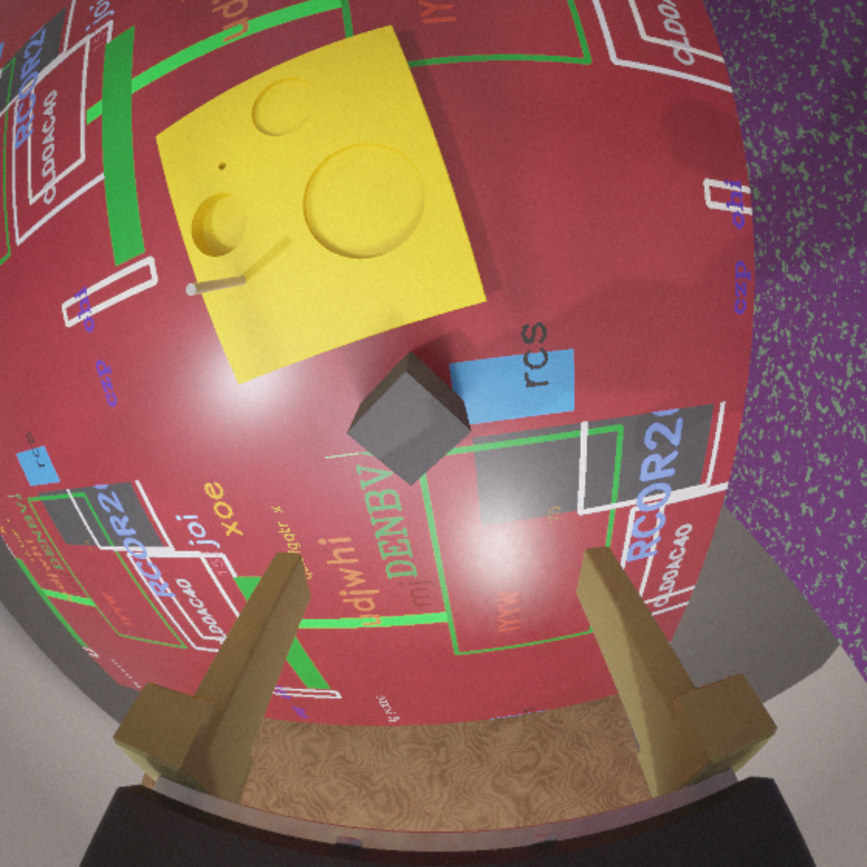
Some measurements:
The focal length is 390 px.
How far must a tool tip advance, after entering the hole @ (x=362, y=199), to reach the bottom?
0.5 cm.
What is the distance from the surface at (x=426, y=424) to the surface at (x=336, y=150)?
12.3 cm.
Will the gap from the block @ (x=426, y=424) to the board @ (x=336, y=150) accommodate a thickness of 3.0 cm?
No.
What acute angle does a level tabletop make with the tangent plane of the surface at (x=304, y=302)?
0 deg.
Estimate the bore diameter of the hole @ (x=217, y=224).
3.0 cm.
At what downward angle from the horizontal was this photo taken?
65 deg.
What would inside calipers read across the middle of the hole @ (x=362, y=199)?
5.2 cm.
